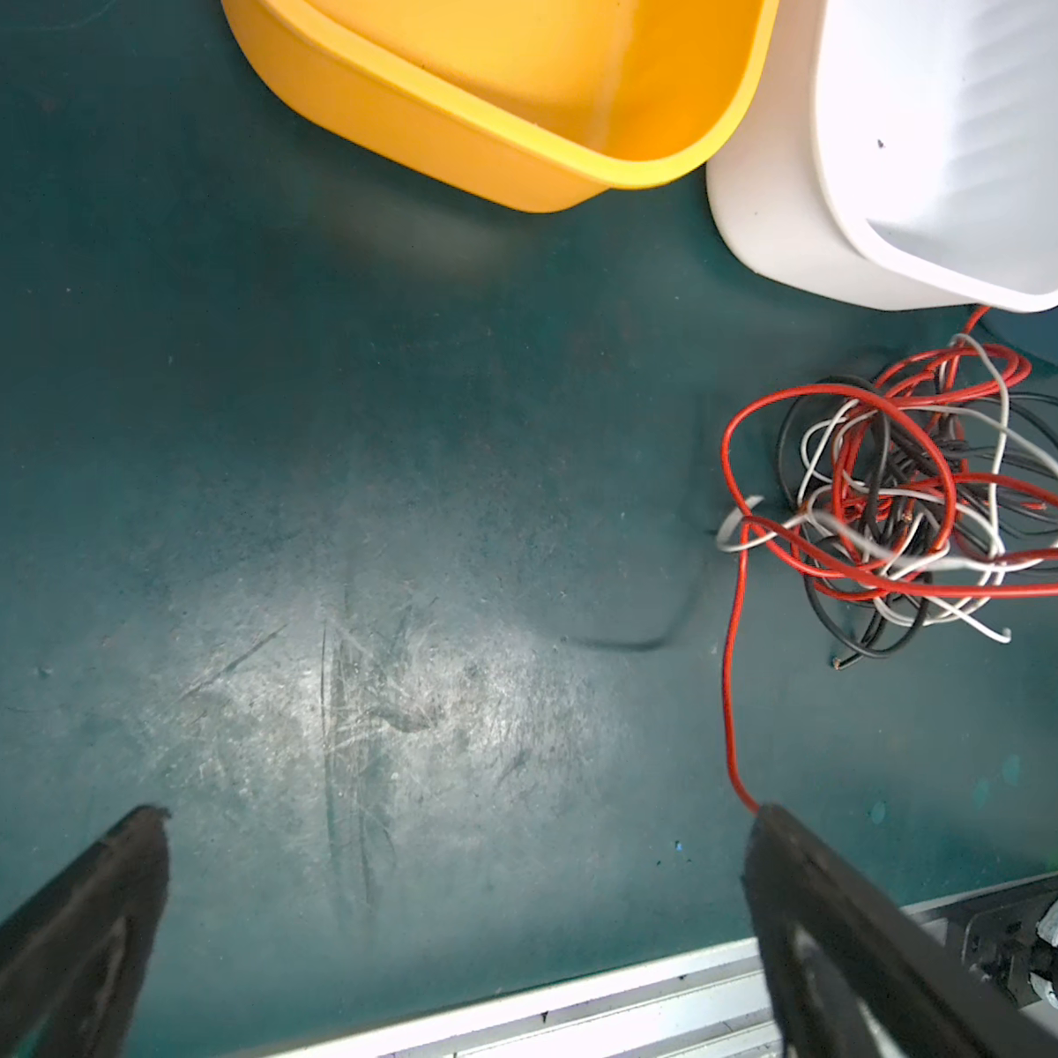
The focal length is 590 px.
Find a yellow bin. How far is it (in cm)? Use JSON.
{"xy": [536, 100], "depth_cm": 21.8}
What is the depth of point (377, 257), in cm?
20.8
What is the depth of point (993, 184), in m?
0.27
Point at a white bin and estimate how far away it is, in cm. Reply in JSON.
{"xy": [918, 170], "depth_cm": 28.3}
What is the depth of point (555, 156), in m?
0.16
